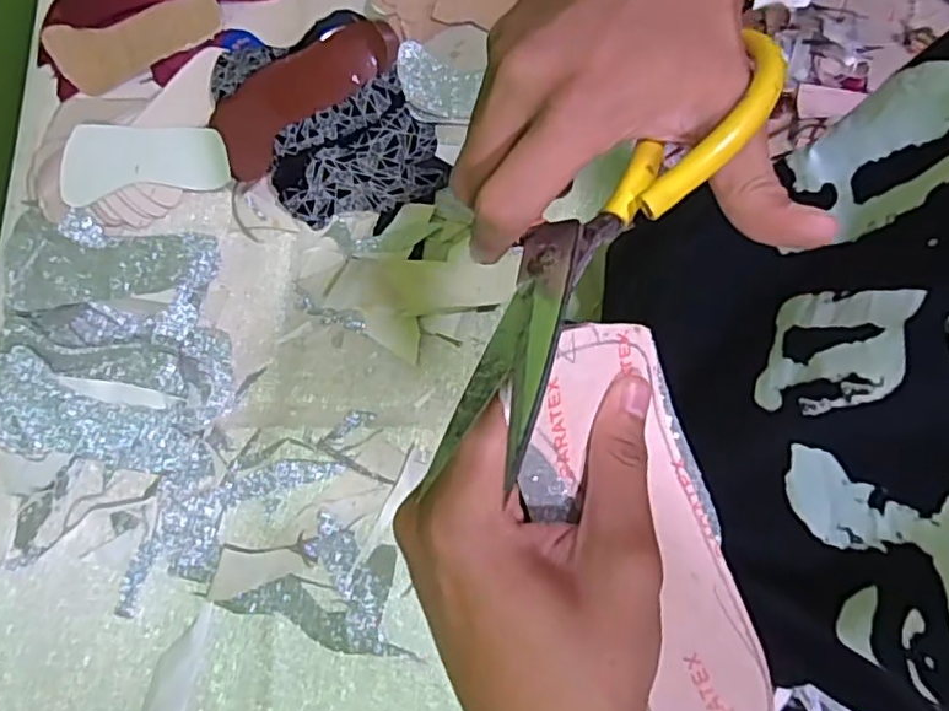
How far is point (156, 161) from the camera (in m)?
0.673
